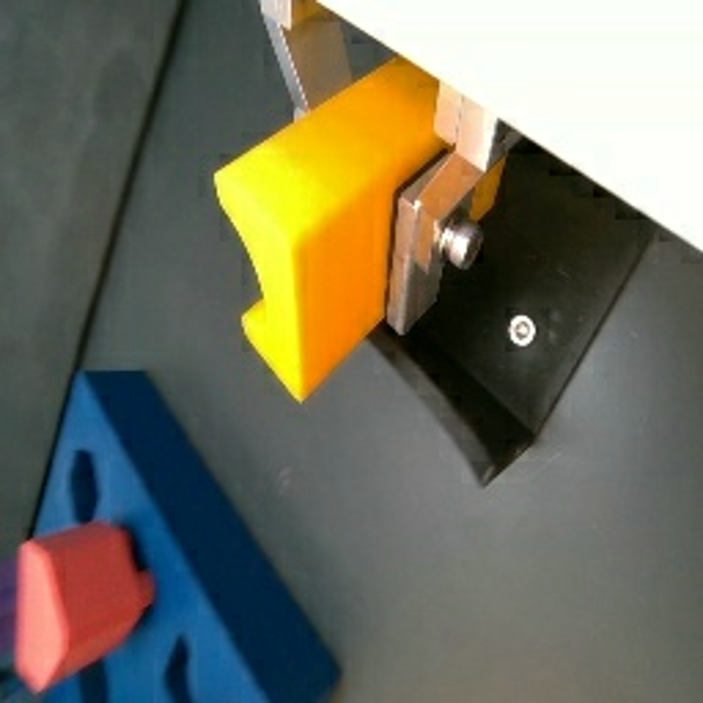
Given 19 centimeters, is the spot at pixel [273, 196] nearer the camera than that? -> Yes
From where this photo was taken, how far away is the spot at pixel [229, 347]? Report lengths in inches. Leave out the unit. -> 11.4
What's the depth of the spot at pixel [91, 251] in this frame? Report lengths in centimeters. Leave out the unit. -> 36.0
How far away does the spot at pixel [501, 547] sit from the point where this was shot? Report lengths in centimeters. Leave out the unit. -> 19.2
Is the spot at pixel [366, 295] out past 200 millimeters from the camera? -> No
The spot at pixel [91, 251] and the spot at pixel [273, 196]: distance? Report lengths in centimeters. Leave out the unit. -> 32.5
